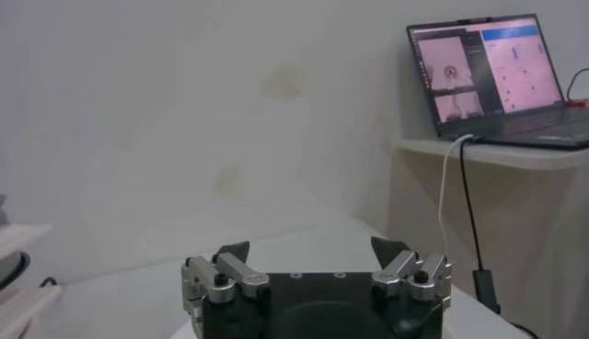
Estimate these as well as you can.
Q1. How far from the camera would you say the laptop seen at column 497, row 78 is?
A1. 0.677 metres

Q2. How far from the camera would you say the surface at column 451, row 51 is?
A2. 0.667 metres

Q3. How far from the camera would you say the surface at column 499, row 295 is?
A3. 0.841 metres

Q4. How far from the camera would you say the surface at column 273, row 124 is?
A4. 0.644 metres

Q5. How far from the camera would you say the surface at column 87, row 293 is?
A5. 0.540 metres

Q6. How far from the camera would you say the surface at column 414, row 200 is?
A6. 0.758 metres

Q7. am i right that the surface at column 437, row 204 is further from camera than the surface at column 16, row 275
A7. Yes

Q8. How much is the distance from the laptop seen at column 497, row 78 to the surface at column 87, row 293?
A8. 0.943 metres

